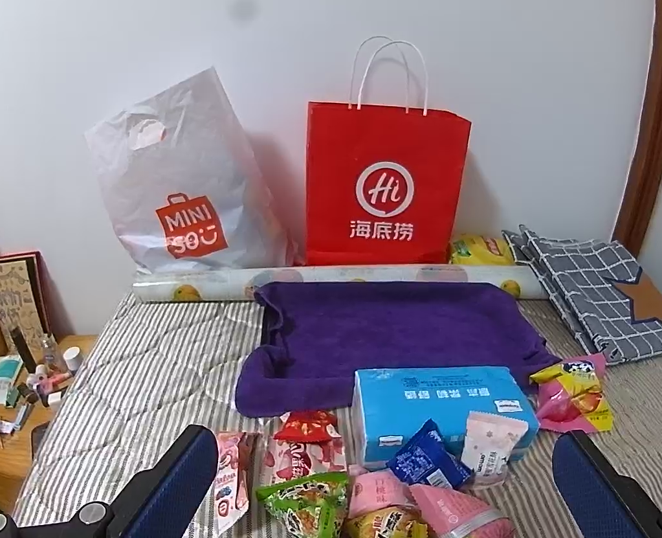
**What's the distance to the striped bed cover at pixel column 170, row 368 from the camera position? Tell me briefly.**
Roughly 43.3 centimetres from the viewpoint.

**What's the distance to the spot at column 140, row 103 from the camera position? Tell me briefly.**
Roughly 42.1 centimetres from the viewpoint.

**What's the distance to the pink pack at pixel column 464, row 527 from the camera position? Tell me briefly.**
Roughly 20.2 centimetres from the viewpoint.

**What's the distance to the paper roll at pixel column 196, row 286 from the camera position? Tell me briefly.**
Roughly 54.1 centimetres from the viewpoint.

**What's the distance to the spot at column 237, row 74 from the camera position? Tell me briefly.**
Roughly 58.4 centimetres from the viewpoint.

